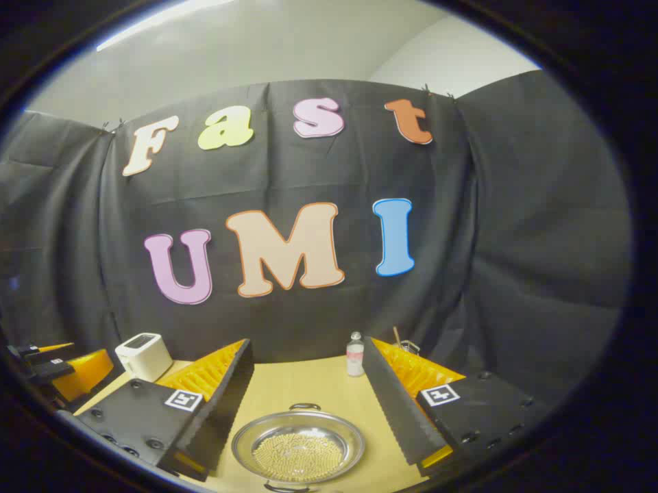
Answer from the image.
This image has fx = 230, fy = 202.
In camera coordinates, the spot at pixel column 406, row 311 has a depth of 80.3 cm.
In camera coordinates, the spot at pixel column 152, row 276 has a depth of 60.8 cm.
In camera coordinates, the spot at pixel column 171, row 272 has a depth of 62.8 cm.
In camera coordinates, the spot at pixel column 341, row 329 has a depth of 77.3 cm.
In camera coordinates, the spot at pixel column 264, row 326 has a depth of 72.0 cm.
In camera coordinates, the spot at pixel column 388, row 200 has a depth of 74.6 cm.
